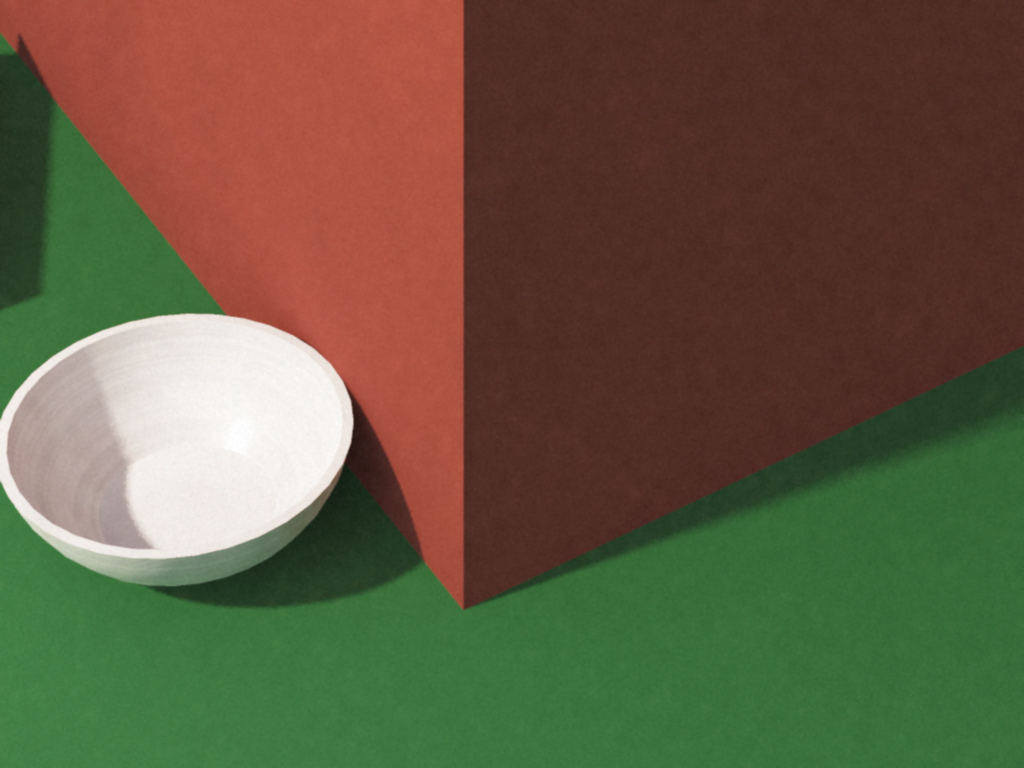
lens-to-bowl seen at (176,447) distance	53 centimetres
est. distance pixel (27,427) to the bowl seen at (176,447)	5 centimetres
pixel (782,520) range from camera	52 centimetres
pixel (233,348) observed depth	53 centimetres
